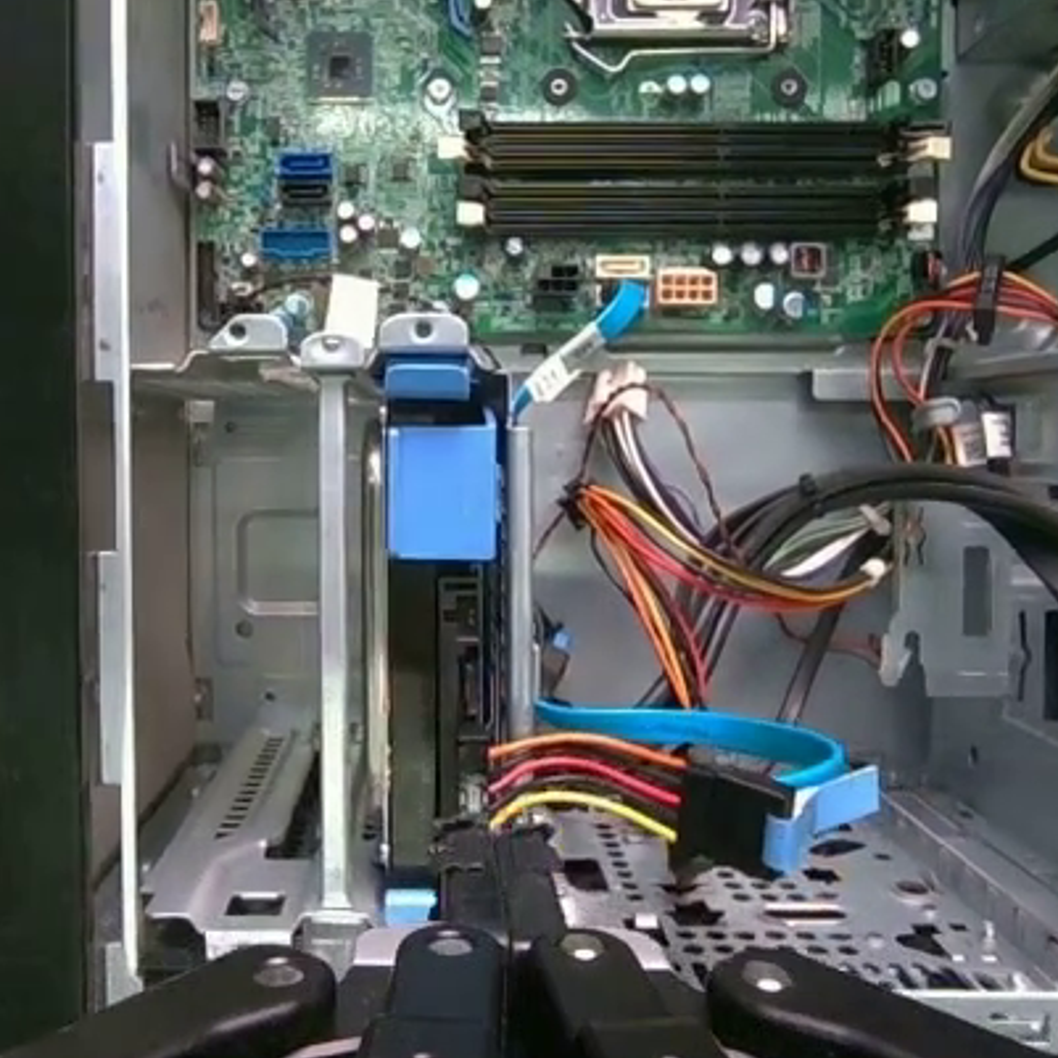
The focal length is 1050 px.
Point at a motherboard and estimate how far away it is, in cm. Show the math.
Location: (518, 75)
Edges: (196, 88), (940, 88)
Span in the image = 940 − 196 = 744 px
True span ≈ 24.6 cm
Distance = focal length × true span / span in the image = 1050 × 24.6 / 744 = 34.7 cm
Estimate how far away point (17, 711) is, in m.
0.193
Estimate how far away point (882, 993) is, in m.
0.106
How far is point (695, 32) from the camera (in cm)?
34.0
